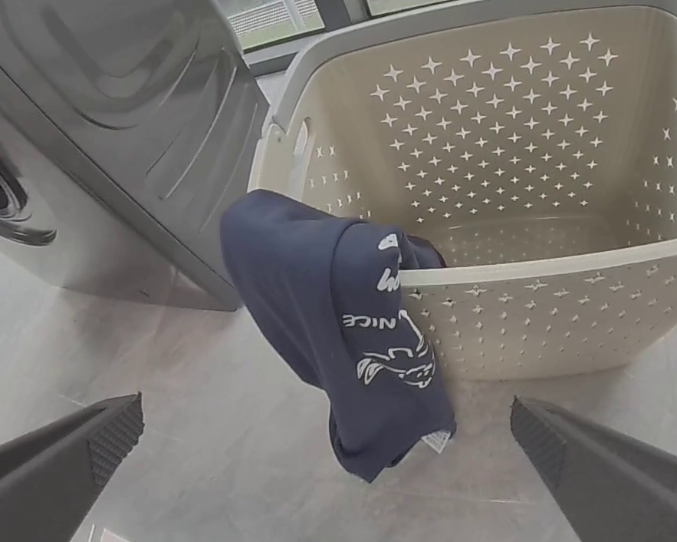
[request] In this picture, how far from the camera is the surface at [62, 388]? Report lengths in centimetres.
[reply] 71.8 centimetres
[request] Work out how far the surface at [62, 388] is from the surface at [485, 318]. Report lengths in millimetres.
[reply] 833 millimetres
